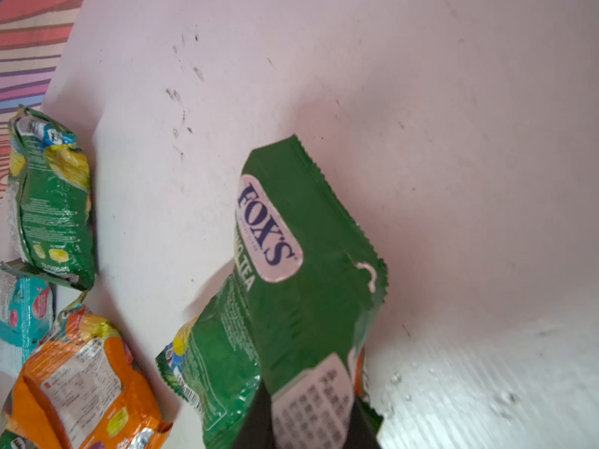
[request] Estimate how far from the lens the point at <233, 368> is.
1) 10.8 cm 2) 2.7 cm 3) 5.4 cm
[reply] 1
[request] I want to know how far the point at <86, 205> is from the camera.
1) 10.6 cm 2) 47.9 cm 3) 22.6 cm 4) 101.5 cm
[reply] 3
[request] Depth of the point at <529, 396> from the viewer?
1) 4.7 cm 2) 9.3 cm 3) 2.3 cm
[reply] 2
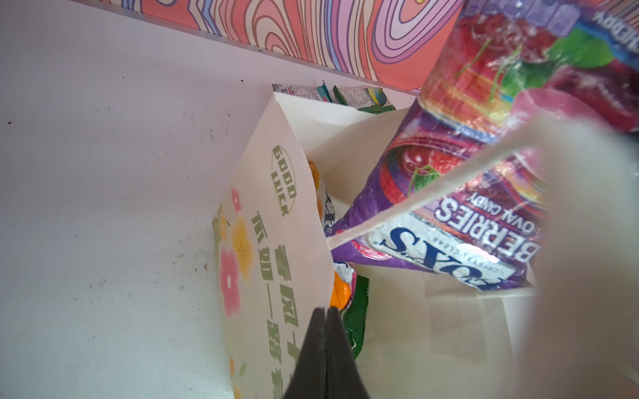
[request] Estimate how far from the lens the point at <116, 249> is.
1) 27.6 cm 2) 114.2 cm 3) 13.6 cm 4) 56.2 cm
[reply] 1
[request] I want to know how far the point at <74, 332> is from the camera.
1) 51.4 cm 2) 23.9 cm
[reply] 2
[request] Depth of the point at <273, 152> from the viewer?
1) 27.5 cm 2) 13.3 cm
[reply] 2
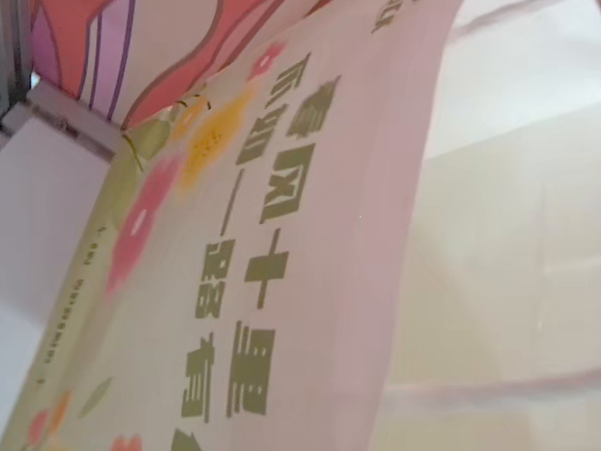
[request] Estimate how far from the lens the point at <169, 64> is.
1) 43.9 cm 2) 24.0 cm
[reply] 1
[request] I want to know how far the point at <58, 130> is from the camera.
1) 49.1 cm 2) 24.5 cm
[reply] 1
[request] Depth of the point at <146, 24> from the viewer?
1) 41.7 cm 2) 70.0 cm
[reply] 1
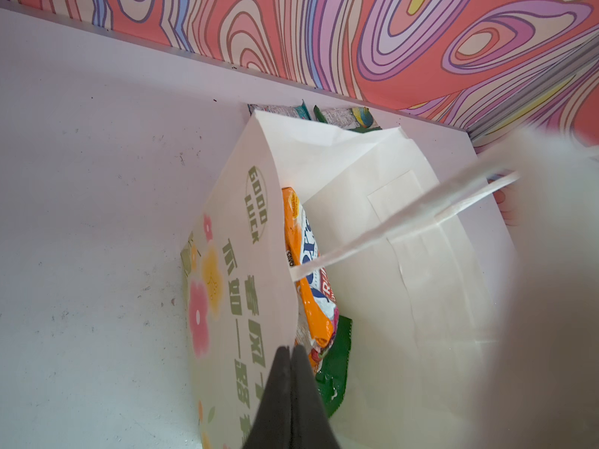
[request] Estimate how far from the lens the point at <100, 258> is.
1) 118.8 cm 2) 58.6 cm 3) 28.9 cm
[reply] 3
[request] I want to know how far the point at <380, 201> is from the camera.
1) 33.2 cm 2) 13.1 cm 3) 20.9 cm 4) 52.9 cm
[reply] 3
[request] Depth of the point at <565, 125> from the viewer?
1) 7.8 cm 2) 16.0 cm 3) 66.6 cm 4) 32.6 cm
[reply] 3
